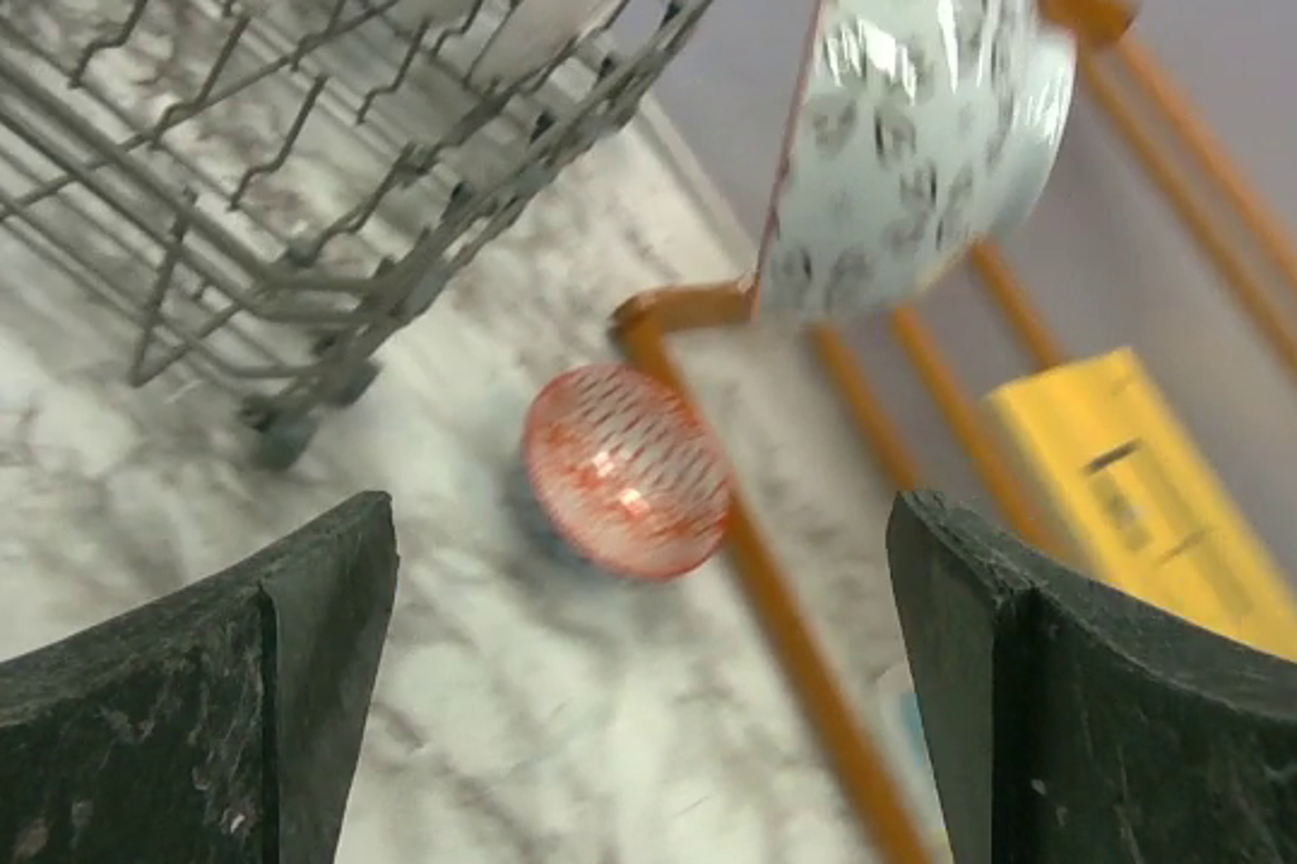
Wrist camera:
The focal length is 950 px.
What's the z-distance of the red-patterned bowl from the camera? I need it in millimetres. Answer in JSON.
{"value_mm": 526}
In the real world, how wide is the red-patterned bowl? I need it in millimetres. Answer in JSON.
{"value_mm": 95}
